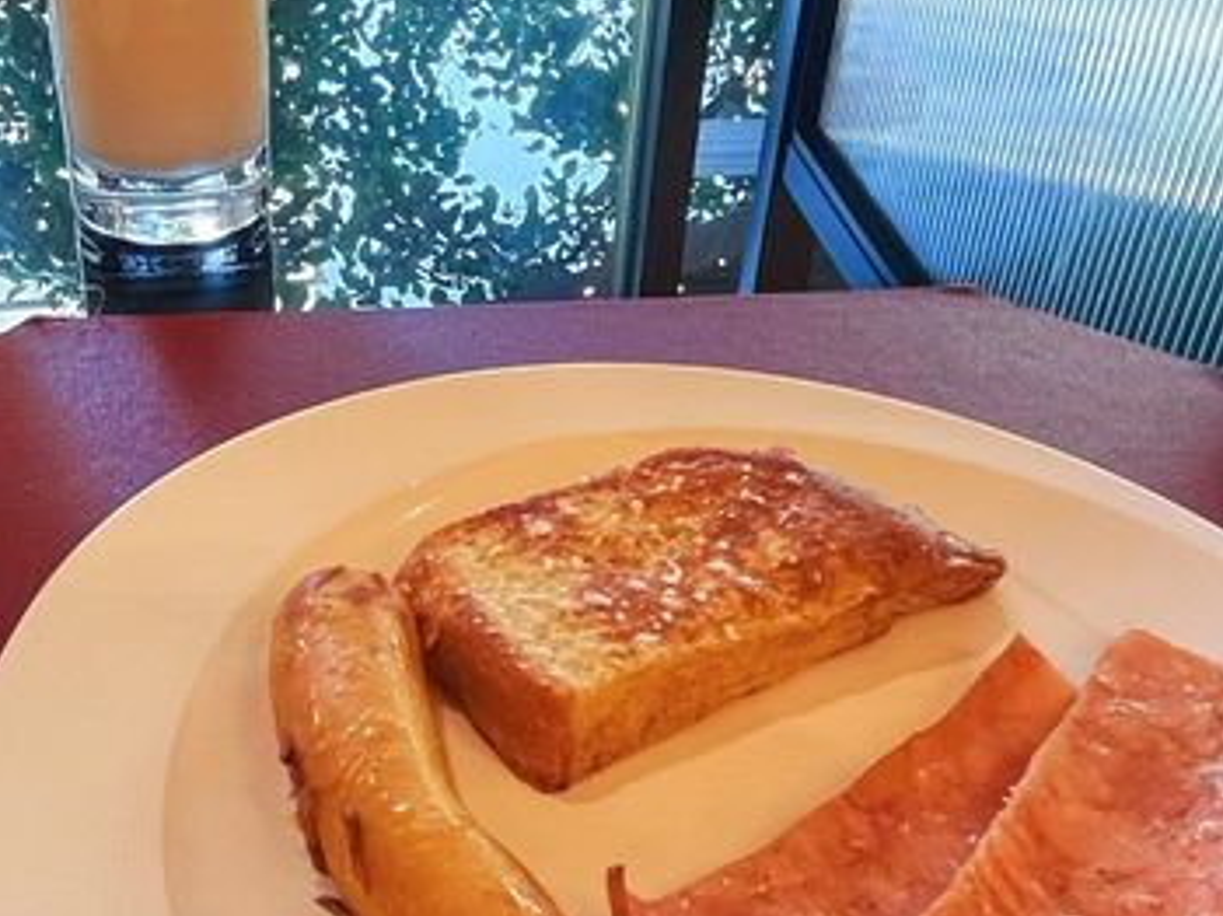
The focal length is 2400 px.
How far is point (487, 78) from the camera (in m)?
0.65
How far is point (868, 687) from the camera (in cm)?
44.6
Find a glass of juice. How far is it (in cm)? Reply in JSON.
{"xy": [155, 5], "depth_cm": 53.7}
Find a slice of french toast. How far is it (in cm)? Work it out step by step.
Position in the image: (665, 596)
Edge pixels: (428, 652), (994, 554)
Size in the image = √((994 − 428)² + (652 − 554)²) = 574 px
True size ≈ 10.6 cm
Depth = focal length × true size / size in the image = 2400 × 10.6 / 574 = 44.3 cm
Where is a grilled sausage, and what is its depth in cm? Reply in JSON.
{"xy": [459, 896], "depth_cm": 37.2}
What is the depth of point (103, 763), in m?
0.41
